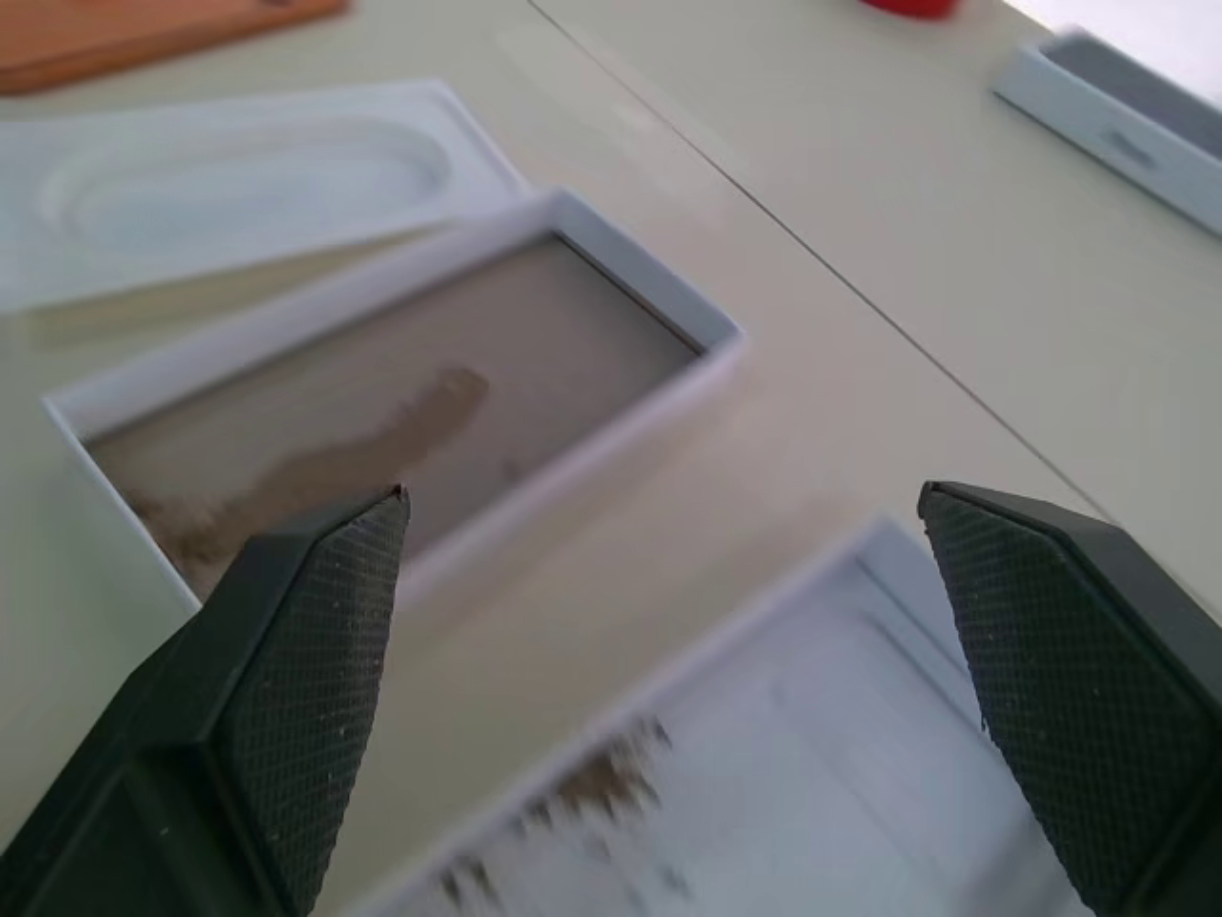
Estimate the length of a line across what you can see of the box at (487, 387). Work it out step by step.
True size ≈ 19.6 cm
Endpoints: (114, 545), (701, 298)
Size in pixels = sqrt((701 - 114)^2 + (545 - 298)^2) = 637 px
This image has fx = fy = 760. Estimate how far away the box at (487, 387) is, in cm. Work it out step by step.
Distance from the camera = focal length * true size / size in pixels = 760 * 19.6 / 637 = 23.4 cm
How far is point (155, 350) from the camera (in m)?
0.222
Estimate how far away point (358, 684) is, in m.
0.082
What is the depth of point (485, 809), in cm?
16.4
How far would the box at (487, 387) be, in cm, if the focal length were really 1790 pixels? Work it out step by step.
Distance from the camera = focal length * true size / size in pixels = 1790 * 19.6 / 637 = 55.1 cm
